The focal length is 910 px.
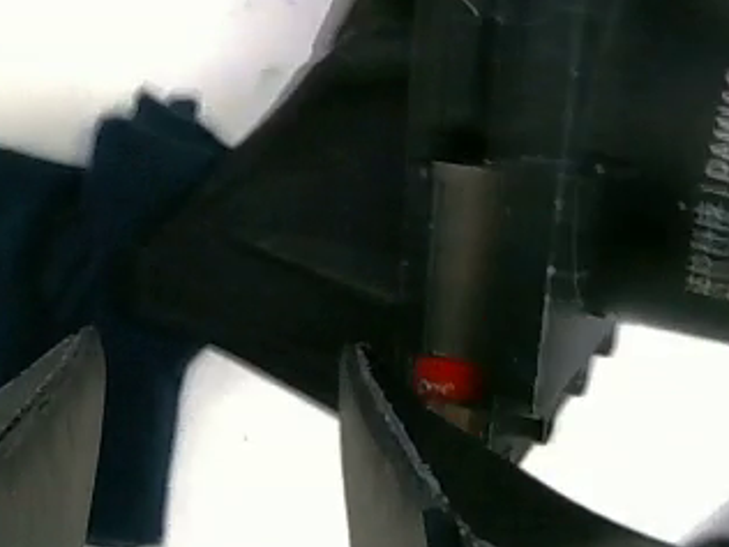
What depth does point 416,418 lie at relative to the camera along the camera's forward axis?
0.109 meters

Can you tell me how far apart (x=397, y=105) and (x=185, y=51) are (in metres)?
0.085

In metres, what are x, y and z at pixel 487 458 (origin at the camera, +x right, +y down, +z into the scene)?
(0.013, 0.019, 0.098)

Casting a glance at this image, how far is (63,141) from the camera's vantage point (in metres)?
0.194

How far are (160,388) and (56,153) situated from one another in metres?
0.058

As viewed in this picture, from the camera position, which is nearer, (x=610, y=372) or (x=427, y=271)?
(x=427, y=271)

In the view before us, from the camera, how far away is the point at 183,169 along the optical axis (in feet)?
0.591

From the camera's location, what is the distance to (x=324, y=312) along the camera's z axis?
0.542 ft

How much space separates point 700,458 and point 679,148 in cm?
30.2

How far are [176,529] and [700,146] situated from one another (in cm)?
16.1

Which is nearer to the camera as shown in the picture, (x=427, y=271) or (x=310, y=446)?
(x=427, y=271)

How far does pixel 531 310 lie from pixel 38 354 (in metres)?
0.108

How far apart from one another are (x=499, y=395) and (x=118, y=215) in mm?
92

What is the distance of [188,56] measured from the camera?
0.213m

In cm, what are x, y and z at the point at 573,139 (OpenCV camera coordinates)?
(2.7, -1.7, 12.0)

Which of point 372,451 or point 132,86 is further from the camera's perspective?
point 132,86

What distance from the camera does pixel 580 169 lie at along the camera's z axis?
0.402ft

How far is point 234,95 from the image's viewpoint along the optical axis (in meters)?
0.223

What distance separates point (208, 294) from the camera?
0.588 ft

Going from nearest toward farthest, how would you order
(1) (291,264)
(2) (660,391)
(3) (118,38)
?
(1) (291,264), (3) (118,38), (2) (660,391)

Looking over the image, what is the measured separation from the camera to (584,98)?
120 millimetres

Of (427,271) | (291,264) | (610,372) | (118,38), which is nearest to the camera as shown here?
(427,271)

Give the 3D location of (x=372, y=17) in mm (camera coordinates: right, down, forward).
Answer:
(1, -40, 140)
